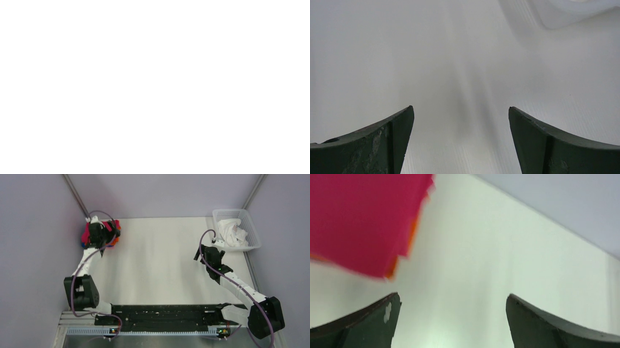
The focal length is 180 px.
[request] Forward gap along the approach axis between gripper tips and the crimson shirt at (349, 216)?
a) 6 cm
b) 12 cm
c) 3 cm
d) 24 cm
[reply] b)
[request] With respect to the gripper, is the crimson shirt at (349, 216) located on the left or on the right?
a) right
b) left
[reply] b)
